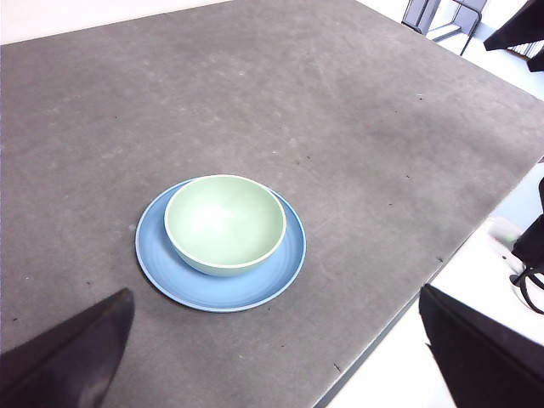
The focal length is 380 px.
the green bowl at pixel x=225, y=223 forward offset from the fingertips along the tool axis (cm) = 36.0
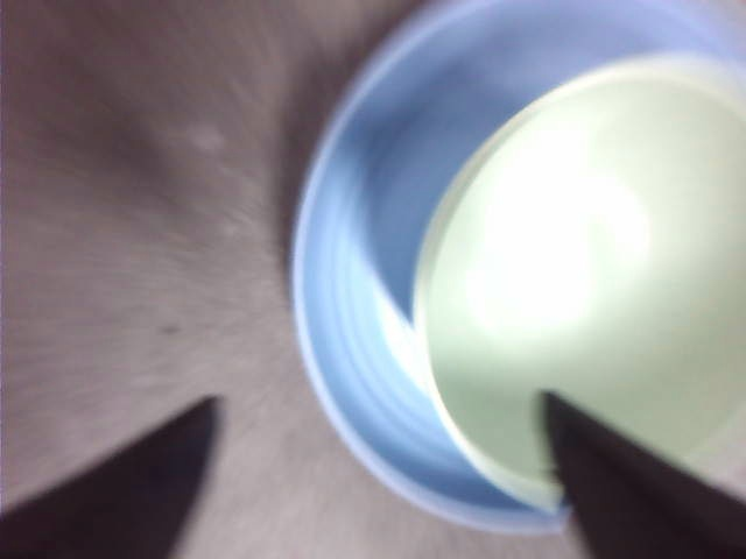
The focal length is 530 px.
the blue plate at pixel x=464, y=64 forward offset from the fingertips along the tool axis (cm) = 8.2
